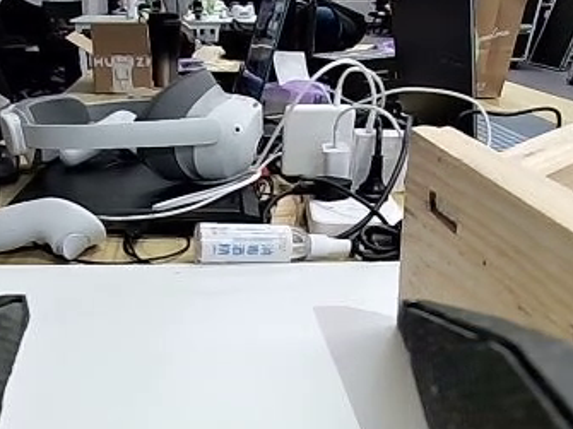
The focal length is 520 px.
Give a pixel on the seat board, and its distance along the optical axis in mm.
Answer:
[560, 269], 174 mm

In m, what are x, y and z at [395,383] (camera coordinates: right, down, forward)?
(0.067, 0.104, 0.319)

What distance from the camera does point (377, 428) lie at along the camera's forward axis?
0.920 ft

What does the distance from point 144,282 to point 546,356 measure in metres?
0.377

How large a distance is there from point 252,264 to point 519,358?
39.5 cm

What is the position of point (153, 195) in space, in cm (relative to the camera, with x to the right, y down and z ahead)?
(-14.4, -2.1, 55.4)

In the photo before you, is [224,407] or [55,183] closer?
[224,407]

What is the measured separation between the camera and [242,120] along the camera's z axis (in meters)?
0.558

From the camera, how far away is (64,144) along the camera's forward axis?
53.4 cm

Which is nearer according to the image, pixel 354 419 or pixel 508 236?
pixel 508 236

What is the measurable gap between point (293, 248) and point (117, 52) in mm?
991

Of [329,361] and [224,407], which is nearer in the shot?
[224,407]

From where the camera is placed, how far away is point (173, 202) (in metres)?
0.520

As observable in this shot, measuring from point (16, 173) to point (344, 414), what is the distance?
548mm

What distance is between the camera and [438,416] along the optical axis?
0.269ft

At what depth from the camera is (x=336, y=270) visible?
45.6cm

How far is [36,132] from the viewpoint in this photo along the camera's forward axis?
0.539m

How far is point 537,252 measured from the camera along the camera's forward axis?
0.608ft
